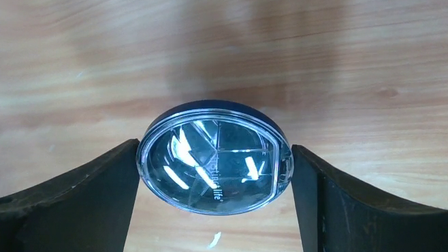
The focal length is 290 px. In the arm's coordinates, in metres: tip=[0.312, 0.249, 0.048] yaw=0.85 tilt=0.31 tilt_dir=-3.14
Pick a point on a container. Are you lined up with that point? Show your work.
Container: at (214, 161)
Where the gripper would land: (215, 147)
Error right in the image ~ 0.002 m
Error up in the image ~ -0.002 m
Image right, in the arm's axes = (cos(yaw), sin(yaw)) = (cos(0.85), sin(0.85)) = (0.660, 0.751)
Image up, in the arm's axes = (-sin(yaw), cos(yaw)) = (-0.751, 0.660)
Move = error right * image right + error up * image up = 0.002 * (0.660, 0.751) + (-0.002) * (-0.751, 0.660) = (0.003, 0.000) m
Goal = tip + move = (0.312, 0.249) + (0.003, 0.000) = (0.315, 0.249) m
Length of the move = sqrt(0.003**2 + 0.000**2) = 0.003 m
Lined up (within 0.02 m)? 0.003 < 0.02, so yes
